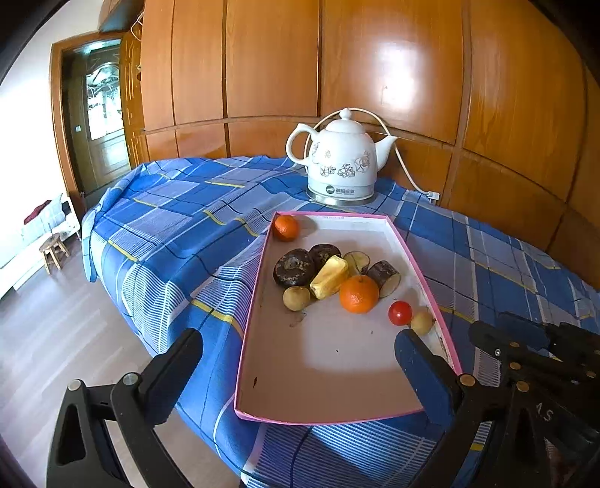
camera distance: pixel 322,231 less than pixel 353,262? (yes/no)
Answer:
no
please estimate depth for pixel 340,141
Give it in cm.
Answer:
Depth: 39.1 cm.
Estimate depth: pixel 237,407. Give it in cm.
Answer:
13.7 cm, roughly.
